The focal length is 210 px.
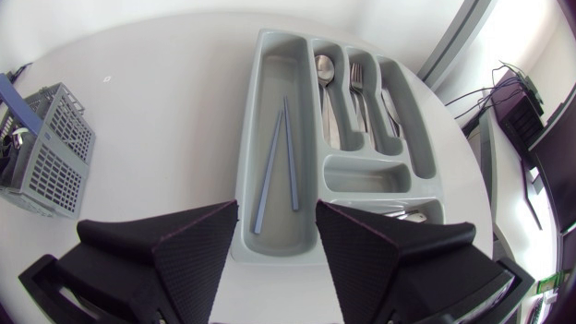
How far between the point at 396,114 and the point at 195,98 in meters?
0.355

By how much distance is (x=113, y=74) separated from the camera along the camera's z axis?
0.945ft

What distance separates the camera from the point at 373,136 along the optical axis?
0.313 m

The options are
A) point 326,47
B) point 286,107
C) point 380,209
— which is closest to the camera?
point 380,209

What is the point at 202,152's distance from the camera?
255 millimetres

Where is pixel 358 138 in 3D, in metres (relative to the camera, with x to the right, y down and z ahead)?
(0.092, -0.029, 0.263)

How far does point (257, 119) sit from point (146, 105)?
0.609ft

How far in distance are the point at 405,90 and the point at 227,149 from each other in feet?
1.074

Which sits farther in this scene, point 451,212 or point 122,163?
point 451,212

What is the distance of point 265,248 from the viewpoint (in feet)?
0.697

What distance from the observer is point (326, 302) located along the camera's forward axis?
0.655 feet

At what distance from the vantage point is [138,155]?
23.4 centimetres

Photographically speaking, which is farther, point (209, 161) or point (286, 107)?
point (286, 107)

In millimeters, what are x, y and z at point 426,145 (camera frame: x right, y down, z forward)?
(220, -23, 280)

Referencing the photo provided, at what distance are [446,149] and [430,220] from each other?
7.66 inches

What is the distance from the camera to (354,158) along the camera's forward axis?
23.9cm

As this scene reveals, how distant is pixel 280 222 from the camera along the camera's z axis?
23.5 centimetres

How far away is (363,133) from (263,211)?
0.516 feet

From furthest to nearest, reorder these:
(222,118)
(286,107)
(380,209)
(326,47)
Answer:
(326,47)
(286,107)
(222,118)
(380,209)

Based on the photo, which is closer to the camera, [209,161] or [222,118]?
[209,161]

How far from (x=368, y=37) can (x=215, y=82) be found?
0.552 meters

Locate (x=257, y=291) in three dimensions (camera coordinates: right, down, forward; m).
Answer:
(-0.032, 0.140, 0.195)

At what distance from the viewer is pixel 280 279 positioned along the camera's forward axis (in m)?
0.205
